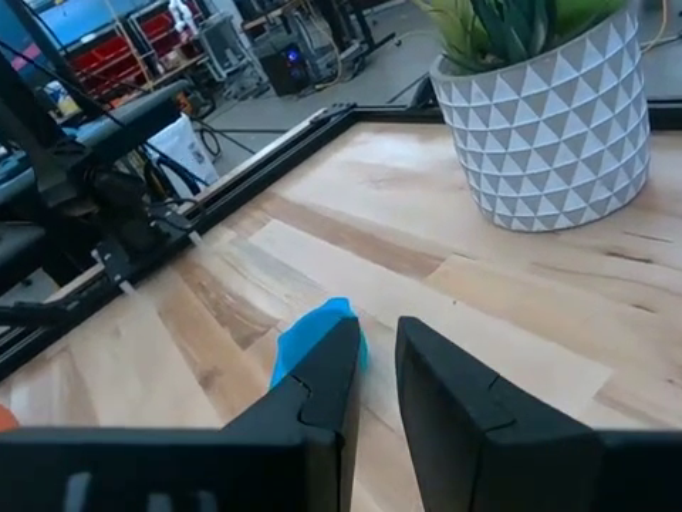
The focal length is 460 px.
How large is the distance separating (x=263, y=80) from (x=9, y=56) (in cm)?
501.2

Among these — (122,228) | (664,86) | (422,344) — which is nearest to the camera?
(422,344)

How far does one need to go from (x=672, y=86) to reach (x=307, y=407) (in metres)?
2.700

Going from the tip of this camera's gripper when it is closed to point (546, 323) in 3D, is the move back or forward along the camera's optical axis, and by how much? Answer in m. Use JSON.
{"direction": "forward", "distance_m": 0.165}

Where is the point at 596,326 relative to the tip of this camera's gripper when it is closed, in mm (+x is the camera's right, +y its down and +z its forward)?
(134, 20, 149)

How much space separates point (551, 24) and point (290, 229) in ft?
1.105

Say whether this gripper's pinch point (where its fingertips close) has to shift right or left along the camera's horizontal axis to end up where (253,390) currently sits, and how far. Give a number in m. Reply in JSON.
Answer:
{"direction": "left", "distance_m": 0.075}

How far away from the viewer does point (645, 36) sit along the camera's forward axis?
2628 mm

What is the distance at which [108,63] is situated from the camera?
484.2 centimetres

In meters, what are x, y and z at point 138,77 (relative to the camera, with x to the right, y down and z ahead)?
(-2.227, -1.959, 5.013)

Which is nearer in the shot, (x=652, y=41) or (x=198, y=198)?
(x=198, y=198)

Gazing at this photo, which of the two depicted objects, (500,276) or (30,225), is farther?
(30,225)

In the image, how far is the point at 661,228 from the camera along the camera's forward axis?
0.294 m

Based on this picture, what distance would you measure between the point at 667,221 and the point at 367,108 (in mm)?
488

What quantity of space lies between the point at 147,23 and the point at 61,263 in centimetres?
488.1

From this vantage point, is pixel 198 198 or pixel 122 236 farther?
pixel 198 198

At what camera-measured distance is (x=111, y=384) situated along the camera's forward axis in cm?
43.1

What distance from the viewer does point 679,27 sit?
2.530m

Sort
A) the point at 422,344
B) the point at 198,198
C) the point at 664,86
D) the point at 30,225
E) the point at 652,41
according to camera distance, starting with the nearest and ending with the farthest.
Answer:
the point at 422,344, the point at 198,198, the point at 30,225, the point at 664,86, the point at 652,41

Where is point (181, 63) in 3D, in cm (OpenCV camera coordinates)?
(-176.9, -212.9, 505.7)

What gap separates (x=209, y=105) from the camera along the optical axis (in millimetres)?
5442

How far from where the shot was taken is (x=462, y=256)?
35.9 centimetres

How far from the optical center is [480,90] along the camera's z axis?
0.950 feet

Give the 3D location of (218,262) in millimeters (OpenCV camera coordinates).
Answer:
(-146, 8, 544)

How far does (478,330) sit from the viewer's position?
0.292m

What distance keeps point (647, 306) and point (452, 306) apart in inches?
4.47

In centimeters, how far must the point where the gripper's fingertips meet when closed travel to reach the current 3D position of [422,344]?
2.2
